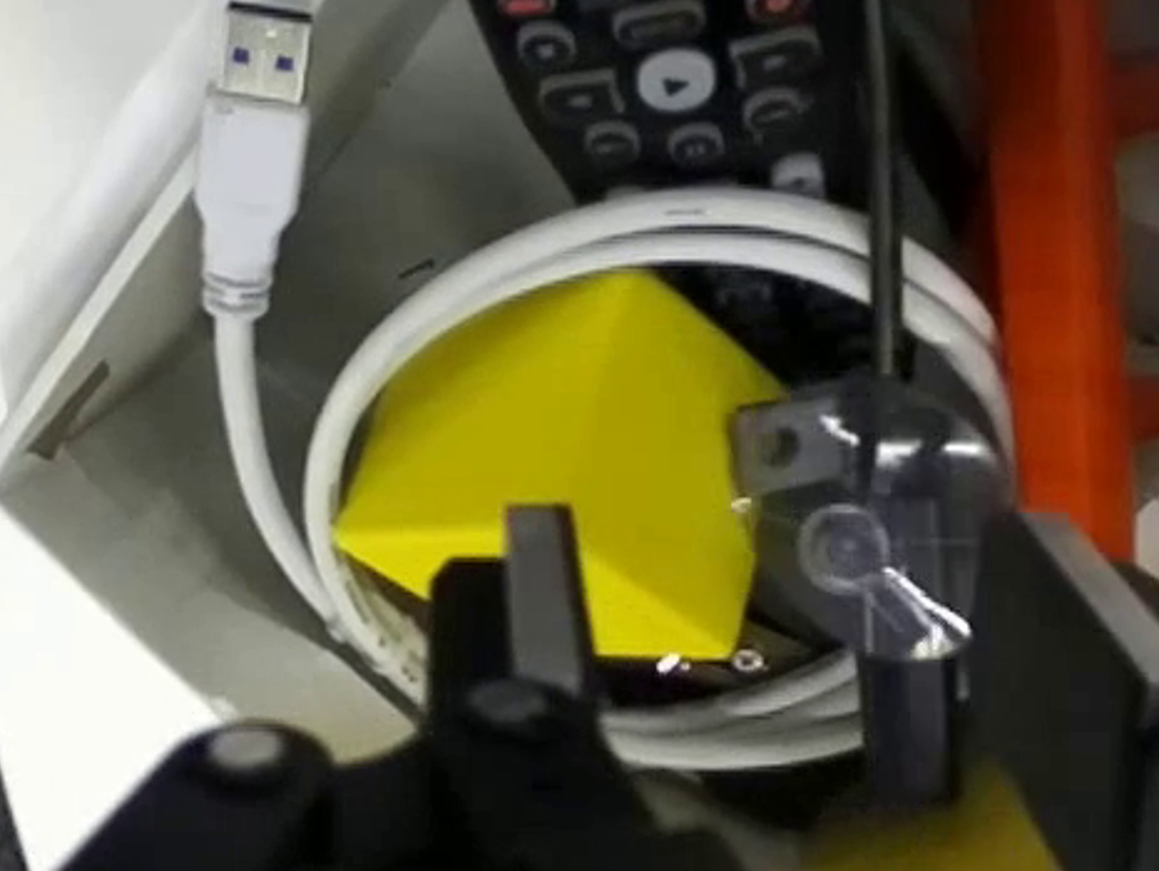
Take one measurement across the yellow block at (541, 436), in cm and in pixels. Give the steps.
True size ≈ 5.8 cm
Endpoints: (388, 388), (735, 498)
Apparent size = √((735 - 388)² + (498 - 388)²) = 364 px
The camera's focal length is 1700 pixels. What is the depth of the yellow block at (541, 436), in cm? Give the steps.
Depth = focal length × true size / apparent size = 1700 × 5.8 / 364 = 27.1 cm
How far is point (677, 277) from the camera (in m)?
0.272
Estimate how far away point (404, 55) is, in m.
0.332
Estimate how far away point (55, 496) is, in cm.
29.5
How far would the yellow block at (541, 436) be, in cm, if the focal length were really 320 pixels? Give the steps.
Depth = focal length × true size / apparent size = 320 × 5.8 / 364 = 5.1 cm
